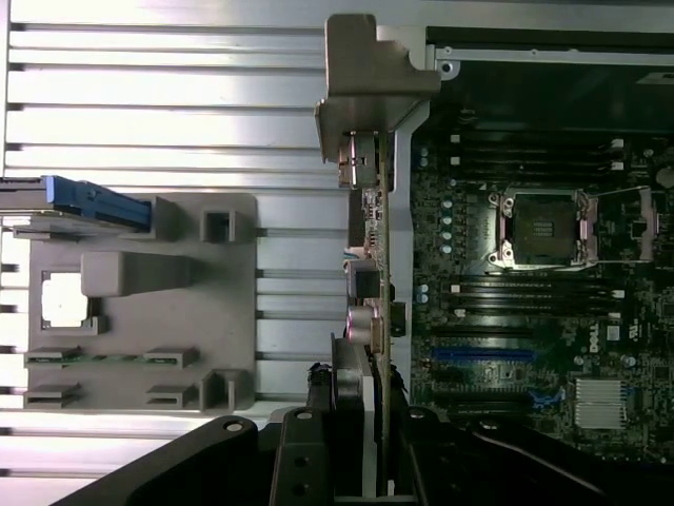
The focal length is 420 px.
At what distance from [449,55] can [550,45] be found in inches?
2.32

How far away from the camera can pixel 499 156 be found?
382mm

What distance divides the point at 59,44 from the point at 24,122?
0.281 feet

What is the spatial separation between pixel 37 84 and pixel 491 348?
0.511m

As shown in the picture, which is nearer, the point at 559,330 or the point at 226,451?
the point at 226,451

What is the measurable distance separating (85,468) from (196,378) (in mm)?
143

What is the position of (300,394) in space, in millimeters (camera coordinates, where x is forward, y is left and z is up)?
(398, 34, -131)

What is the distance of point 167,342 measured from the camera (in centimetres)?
39.5

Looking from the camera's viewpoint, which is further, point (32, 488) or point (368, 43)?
point (32, 488)

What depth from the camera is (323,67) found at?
0.405 meters

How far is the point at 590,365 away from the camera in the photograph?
1.245 feet

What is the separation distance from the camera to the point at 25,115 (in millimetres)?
409

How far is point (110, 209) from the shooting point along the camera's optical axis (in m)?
0.298

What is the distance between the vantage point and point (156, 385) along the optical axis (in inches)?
15.42

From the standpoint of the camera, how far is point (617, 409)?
374 millimetres

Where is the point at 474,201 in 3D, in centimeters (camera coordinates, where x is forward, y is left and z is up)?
(38.0, -12.7, 5.1)

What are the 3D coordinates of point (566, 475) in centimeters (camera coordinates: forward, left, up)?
(8.5, -4.8, -4.5)

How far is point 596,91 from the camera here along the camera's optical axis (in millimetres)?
288

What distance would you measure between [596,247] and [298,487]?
0.381 m

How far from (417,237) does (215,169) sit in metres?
0.206

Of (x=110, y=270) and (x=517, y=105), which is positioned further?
(x=517, y=105)

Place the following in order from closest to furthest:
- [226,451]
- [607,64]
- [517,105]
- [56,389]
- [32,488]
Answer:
[226,451]
[607,64]
[517,105]
[56,389]
[32,488]

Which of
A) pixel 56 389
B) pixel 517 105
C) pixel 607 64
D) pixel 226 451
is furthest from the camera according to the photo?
pixel 56 389
